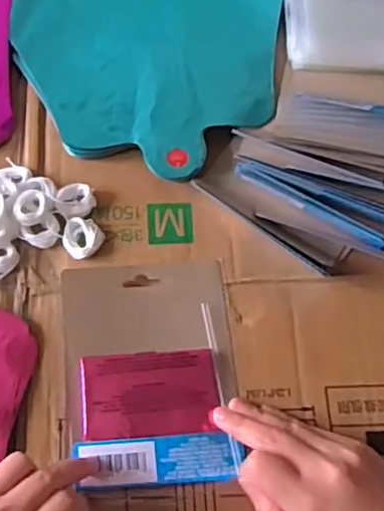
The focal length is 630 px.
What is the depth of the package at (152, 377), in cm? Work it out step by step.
Edge pixels: (152, 265), (152, 488)
Actual size ≈ 15.2 cm
Apparent size = 488 - 265 = 223 px
Distance = focal length × actual size / apparent size = 630 × 15.2 / 223 = 42.9 cm
